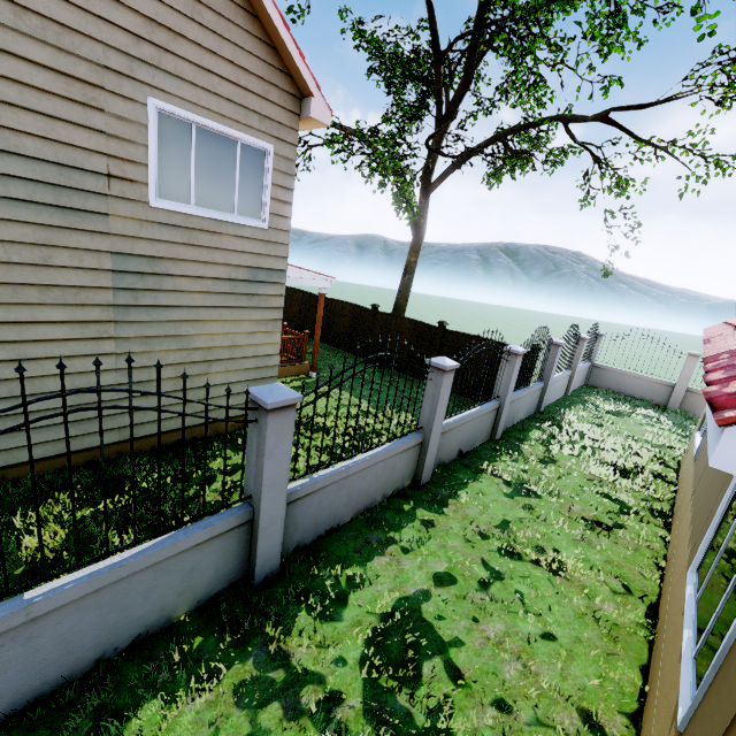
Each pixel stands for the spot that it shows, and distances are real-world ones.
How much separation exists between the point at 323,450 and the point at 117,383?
368cm

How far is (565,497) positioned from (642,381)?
1124 cm

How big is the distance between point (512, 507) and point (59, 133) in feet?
28.0

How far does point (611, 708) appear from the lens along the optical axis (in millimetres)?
3566

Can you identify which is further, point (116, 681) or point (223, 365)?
point (223, 365)

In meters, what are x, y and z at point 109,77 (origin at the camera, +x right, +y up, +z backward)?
(-3.29, 3.70, -4.69)

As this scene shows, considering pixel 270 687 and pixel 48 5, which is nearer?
pixel 270 687

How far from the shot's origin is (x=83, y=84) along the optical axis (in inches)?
179

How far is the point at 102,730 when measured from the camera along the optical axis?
9.23ft

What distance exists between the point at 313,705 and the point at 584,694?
8.84ft

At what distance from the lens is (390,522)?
5668mm

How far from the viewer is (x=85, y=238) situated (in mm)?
4984

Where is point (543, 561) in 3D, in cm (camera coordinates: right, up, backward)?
(253, -280, -531)

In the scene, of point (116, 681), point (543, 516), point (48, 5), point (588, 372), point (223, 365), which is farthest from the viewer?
point (588, 372)

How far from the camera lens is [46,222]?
183 inches

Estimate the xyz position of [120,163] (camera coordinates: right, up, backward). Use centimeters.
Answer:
(-338, 279, -502)

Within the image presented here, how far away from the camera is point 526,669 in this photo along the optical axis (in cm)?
381

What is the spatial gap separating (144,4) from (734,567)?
859 centimetres

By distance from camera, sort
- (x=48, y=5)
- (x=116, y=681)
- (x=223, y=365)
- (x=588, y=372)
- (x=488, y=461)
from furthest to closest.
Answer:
(x=588, y=372)
(x=488, y=461)
(x=223, y=365)
(x=48, y=5)
(x=116, y=681)

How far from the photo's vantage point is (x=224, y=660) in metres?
3.46

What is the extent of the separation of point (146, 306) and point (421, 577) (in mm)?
5646

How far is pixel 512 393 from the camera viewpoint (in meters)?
9.09

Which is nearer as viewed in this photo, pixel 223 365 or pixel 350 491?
pixel 350 491
